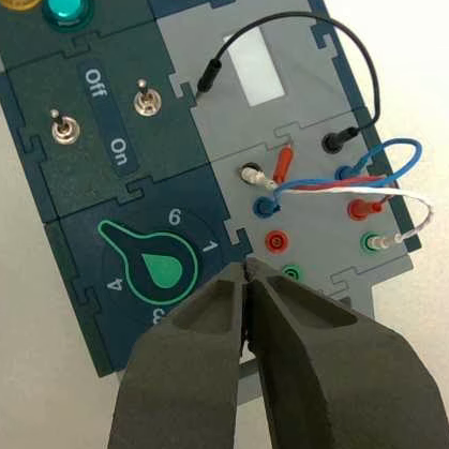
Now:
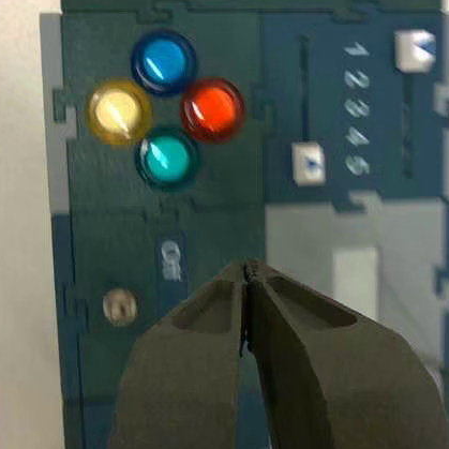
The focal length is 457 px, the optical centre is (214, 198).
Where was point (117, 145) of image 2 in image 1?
[25, 8]
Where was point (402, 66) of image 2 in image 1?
out of view
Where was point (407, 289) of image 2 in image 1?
[295, 49]
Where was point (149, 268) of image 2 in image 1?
[79, 93]
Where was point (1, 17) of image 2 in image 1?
out of view
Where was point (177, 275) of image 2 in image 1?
[102, 91]
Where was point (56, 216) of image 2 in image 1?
out of view
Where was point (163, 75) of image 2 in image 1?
out of view
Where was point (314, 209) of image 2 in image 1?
[195, 9]
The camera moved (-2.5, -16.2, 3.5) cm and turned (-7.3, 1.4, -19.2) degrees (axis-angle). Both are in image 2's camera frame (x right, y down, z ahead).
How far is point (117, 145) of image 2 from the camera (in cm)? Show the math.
In image 1: (25, 8)
Lens distortion: small
With the camera's turn undone = (25, 8) rotated by (7.3, -1.4, 19.2) degrees = (87, -125)
Parallax in y = -125 - 145 = -270 px
Pixels from centre = -125 - 198 = -323 px
Depth = (focal length * move down - pixels from centre * move ahead) / parallax = (457 * (-16.2) - (-323) * 3.5) / (-270) = (-7403.4 - (-1130.5)) / (-270) = -6272.9 / (-270) = 23.2 cm
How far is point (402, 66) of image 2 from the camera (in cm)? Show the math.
In image 1: out of view, so can't triangulate
Estimated depth ≈ 23.3 cm
